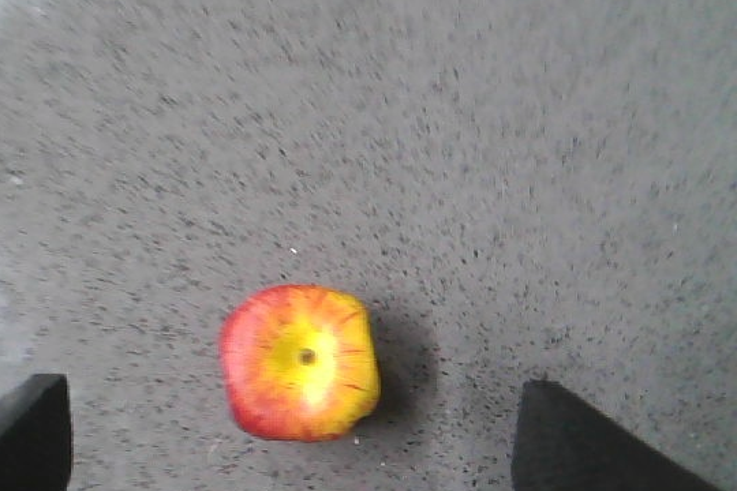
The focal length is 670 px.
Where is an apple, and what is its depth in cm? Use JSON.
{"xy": [295, 347], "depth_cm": 25.2}
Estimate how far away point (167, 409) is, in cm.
30.7
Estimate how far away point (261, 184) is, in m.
0.33
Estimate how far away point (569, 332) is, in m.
0.32
